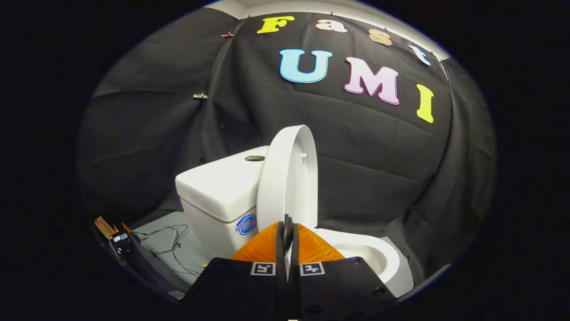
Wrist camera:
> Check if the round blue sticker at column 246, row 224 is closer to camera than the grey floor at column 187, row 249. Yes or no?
yes
